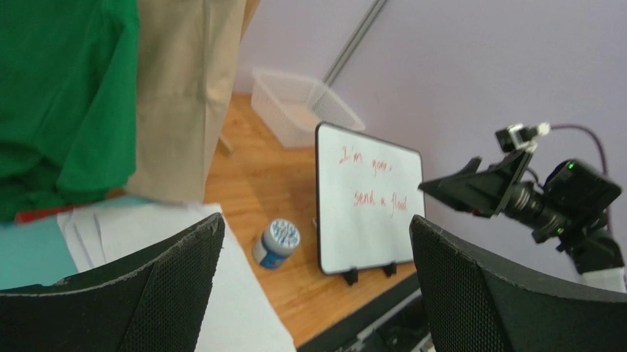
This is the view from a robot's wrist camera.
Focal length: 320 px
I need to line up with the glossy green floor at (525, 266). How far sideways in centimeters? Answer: The camera can't see the glossy green floor from here.
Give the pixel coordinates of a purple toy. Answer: I don't see the purple toy anywhere in the frame.
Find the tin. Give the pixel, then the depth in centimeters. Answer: (278, 243), 53.5 cm
